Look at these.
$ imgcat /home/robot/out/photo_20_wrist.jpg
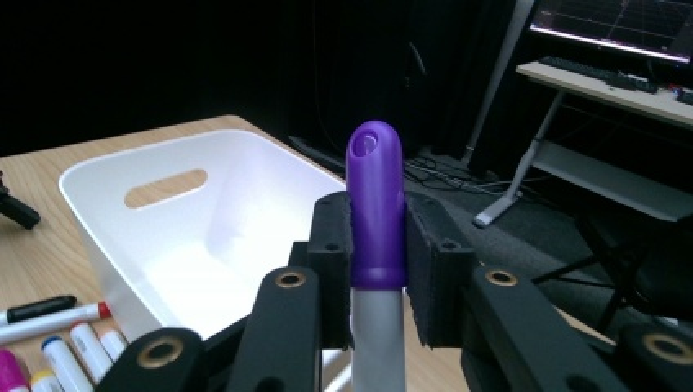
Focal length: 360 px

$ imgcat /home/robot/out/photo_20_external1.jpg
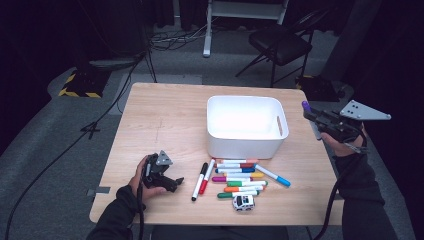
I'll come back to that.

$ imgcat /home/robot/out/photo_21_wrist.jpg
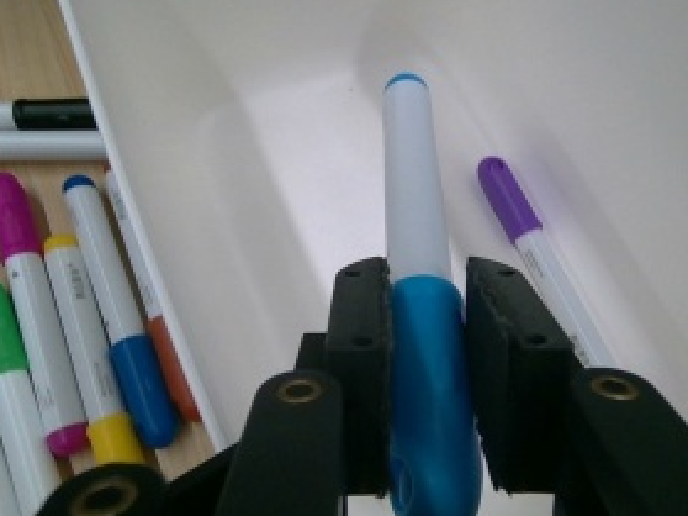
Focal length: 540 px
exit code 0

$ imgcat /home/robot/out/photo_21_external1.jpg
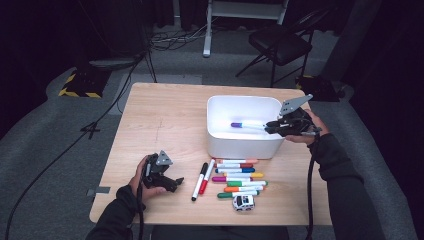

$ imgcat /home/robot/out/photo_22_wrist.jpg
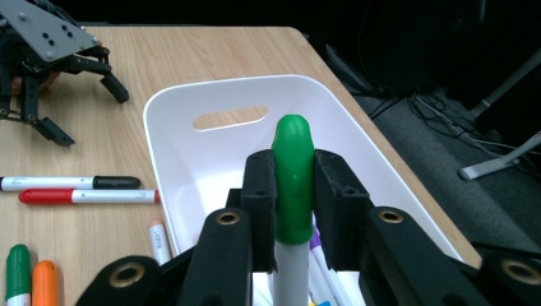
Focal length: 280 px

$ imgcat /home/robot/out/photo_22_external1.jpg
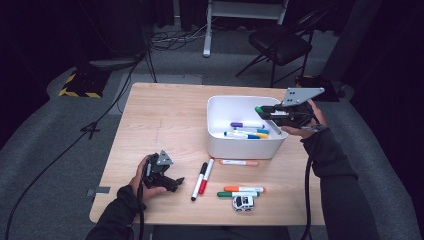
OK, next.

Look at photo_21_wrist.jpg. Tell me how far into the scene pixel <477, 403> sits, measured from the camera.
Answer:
9 centimeters.
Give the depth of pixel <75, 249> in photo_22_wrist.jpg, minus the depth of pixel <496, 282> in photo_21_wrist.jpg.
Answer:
18 centimeters.
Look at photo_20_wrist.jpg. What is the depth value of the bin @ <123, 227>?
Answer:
33 centimeters.
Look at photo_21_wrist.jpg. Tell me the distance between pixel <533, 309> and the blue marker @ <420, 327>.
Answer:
2 centimeters.
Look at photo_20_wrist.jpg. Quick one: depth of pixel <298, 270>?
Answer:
7 centimeters.
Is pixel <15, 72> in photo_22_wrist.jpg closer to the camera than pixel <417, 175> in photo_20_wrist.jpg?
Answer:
Yes.
